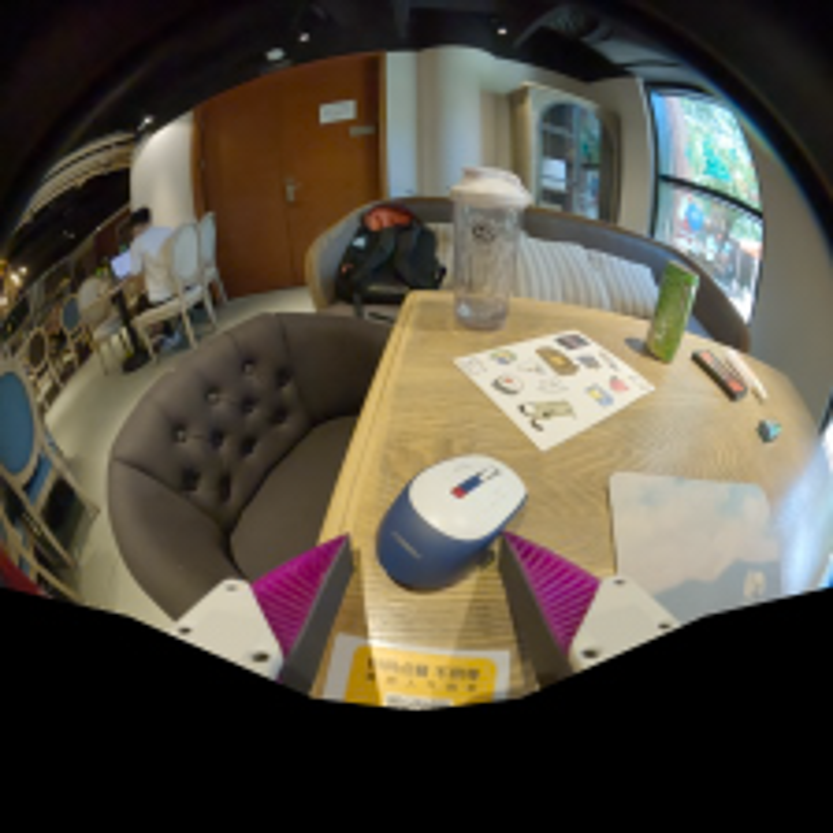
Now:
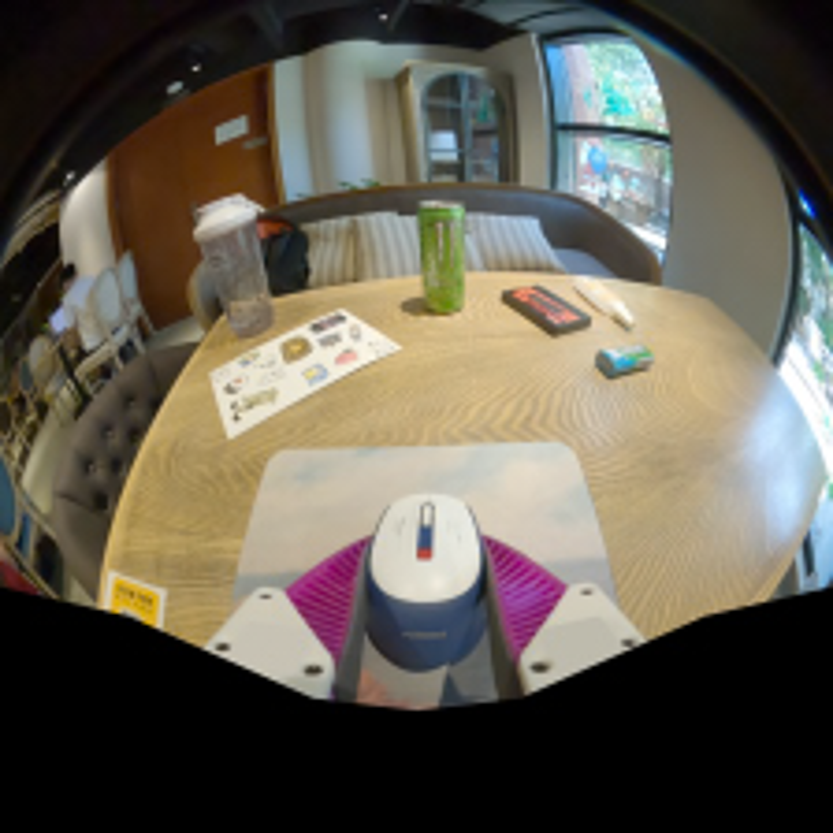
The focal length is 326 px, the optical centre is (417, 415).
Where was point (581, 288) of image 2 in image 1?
[731, 359]
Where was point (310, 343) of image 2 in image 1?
[570, 360]
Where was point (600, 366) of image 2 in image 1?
[760, 432]
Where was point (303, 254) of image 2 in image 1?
[432, 253]
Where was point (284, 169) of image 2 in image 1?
[391, 163]
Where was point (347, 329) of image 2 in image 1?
[597, 354]
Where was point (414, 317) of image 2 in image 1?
[644, 359]
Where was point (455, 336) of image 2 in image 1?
[683, 386]
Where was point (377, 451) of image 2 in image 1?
[686, 481]
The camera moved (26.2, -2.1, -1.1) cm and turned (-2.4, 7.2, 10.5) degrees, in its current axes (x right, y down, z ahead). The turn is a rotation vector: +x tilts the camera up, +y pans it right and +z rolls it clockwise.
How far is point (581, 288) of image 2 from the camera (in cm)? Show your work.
In image 1: (731, 359)
Lens distortion: too large to triangulate
Depth ≈ 47.4 cm
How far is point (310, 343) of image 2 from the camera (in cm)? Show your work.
In image 1: (570, 360)
Lens distortion: too large to triangulate
Depth ≈ 39.4 cm
